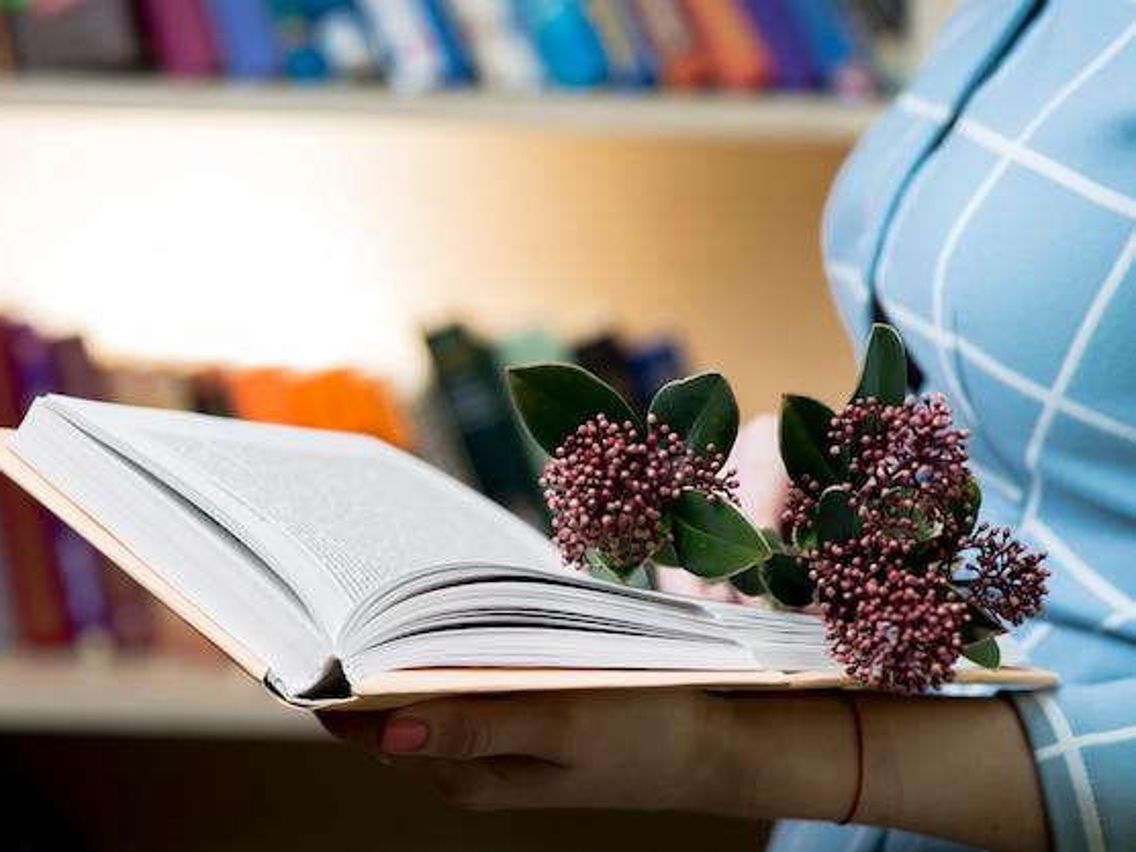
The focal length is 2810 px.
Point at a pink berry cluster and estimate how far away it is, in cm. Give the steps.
Position in the image: (910, 548)
Endpoints: (889, 405), (930, 687)
Apparent size = √((930 − 889)² + (687 − 405)²) = 285 px
True size ≈ 7.9 cm
Distance = focal length × true size / apparent size = 2810 × 7.9 / 285 = 77.9 cm
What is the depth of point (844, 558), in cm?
79.2
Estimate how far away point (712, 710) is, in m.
0.834
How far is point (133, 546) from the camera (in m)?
0.803
